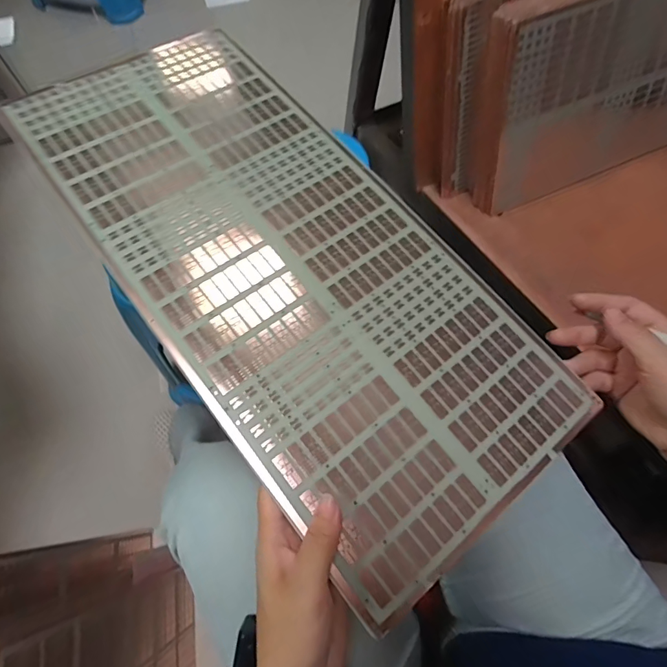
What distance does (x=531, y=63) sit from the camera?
0.530 metres

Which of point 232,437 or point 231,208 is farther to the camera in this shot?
point 231,208

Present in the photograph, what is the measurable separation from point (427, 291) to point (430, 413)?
103mm

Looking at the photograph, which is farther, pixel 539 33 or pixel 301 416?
pixel 539 33

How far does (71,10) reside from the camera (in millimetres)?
1219

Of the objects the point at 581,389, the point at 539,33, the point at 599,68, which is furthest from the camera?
the point at 599,68

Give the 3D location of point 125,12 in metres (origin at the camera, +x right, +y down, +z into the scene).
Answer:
(-0.587, -0.898, 1.166)

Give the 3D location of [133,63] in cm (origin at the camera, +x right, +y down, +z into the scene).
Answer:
(-20.1, -27.0, 41.5)

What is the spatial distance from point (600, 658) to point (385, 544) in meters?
0.251

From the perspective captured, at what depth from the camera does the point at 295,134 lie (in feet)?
1.341

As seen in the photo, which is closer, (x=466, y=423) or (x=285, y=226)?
(x=466, y=423)

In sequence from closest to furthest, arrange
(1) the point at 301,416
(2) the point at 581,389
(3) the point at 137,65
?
(1) the point at 301,416 → (2) the point at 581,389 → (3) the point at 137,65

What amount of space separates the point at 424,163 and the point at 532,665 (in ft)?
2.043

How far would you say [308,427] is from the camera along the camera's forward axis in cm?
30.3

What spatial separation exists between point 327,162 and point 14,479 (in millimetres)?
872

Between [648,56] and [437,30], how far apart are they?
30.4 centimetres

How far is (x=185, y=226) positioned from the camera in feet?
1.144

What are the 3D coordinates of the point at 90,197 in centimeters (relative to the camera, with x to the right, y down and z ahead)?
(-20.6, -11.4, 34.7)

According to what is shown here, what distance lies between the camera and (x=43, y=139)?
0.356 meters

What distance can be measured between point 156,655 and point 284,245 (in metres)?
0.568

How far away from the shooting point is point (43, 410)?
874 mm

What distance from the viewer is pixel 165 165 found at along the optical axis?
368 millimetres

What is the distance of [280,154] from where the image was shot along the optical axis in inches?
15.57
